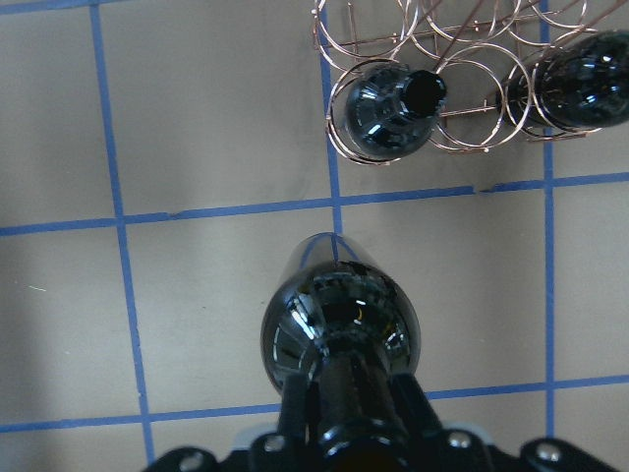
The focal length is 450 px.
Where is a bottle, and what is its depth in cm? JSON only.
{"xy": [394, 105], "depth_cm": 25.7}
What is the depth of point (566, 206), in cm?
51.1
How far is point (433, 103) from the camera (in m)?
0.250
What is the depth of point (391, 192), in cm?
51.0
